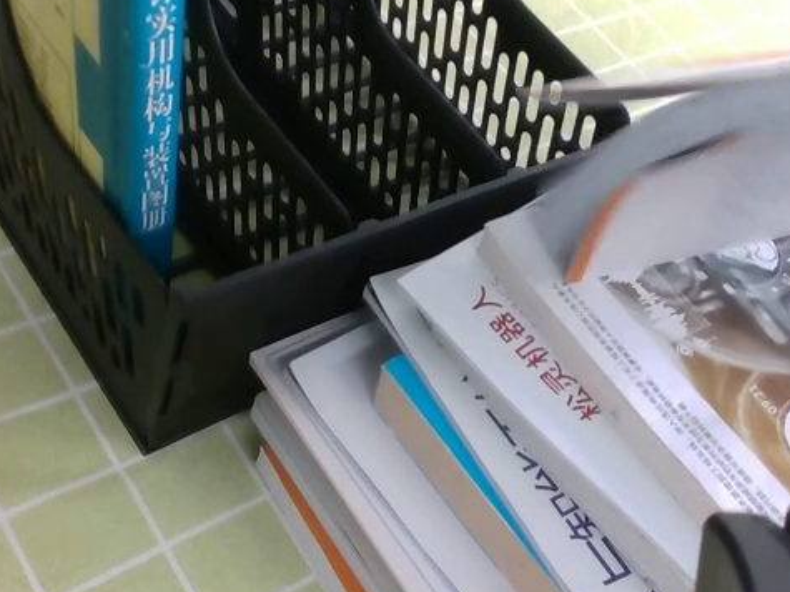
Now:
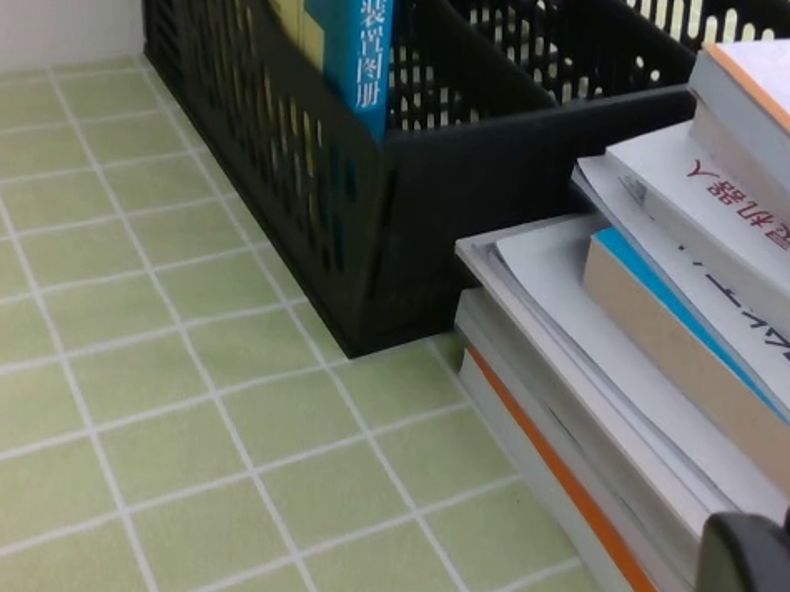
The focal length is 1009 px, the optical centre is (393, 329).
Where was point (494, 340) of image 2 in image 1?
[289, 447]
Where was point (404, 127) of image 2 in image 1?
[195, 175]
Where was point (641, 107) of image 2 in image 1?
[430, 221]
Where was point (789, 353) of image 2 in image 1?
[555, 497]
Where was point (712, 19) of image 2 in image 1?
[504, 58]
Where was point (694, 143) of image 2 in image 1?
[481, 263]
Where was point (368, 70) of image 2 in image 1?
[153, 200]
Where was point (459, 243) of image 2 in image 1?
[254, 356]
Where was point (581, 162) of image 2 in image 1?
[373, 280]
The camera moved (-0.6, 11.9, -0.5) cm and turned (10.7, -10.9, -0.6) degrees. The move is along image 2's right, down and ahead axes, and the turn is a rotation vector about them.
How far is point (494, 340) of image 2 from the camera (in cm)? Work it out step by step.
Same point in image 1: (289, 447)
Lens distortion: small
Corrected for the turn = (289, 447) rotated by (-10.7, 10.9, 0.6) degrees = (480, 645)
Parallax in y = 645 - 340 = 305 px
Pixels from centre = 645 - 329 = 316 px
Depth = (focal length * move down - pixels from centre * move ahead) / parallax = (1009 * 11.9 - 316 * (-0.5)) / 305 = (12007.1 - (-158)) / 305 = 12165.1 / 305 = 39.9 cm
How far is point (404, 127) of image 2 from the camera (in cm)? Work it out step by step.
Same point in image 1: (195, 175)
Lens distortion: small
Corrected for the turn = (195, 175) rotated by (-10.7, 10.9, 0.6) degrees = (392, 365)
Parallax in y = 365 - 127 = 238 px
Pixels from centre = 365 - 329 = 36 px
Depth = (focal length * move down - pixels from centre * move ahead) / parallax = (1009 * 11.9 - 36 * (-0.5)) / 238 = (12007.1 - (-18)) / 238 = 12025.1 / 238 = 50.5 cm
